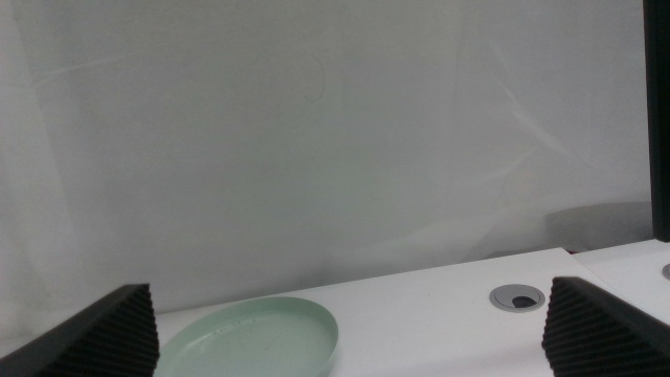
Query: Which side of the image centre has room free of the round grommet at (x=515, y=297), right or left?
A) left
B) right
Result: A
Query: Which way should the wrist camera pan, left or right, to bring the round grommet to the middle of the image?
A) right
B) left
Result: A
